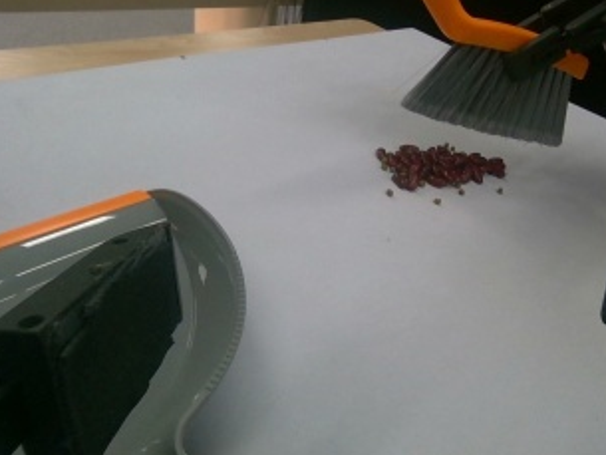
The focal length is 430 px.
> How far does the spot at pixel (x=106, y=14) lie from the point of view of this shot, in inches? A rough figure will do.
about 55 inches
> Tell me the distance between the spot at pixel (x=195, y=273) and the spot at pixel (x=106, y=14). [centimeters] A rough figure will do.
about 148 centimeters
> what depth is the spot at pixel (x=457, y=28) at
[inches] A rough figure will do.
about 11 inches
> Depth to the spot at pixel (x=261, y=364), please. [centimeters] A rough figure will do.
about 19 centimeters
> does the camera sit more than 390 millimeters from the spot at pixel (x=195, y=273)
no
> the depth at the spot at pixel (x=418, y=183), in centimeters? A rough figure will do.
about 32 centimeters
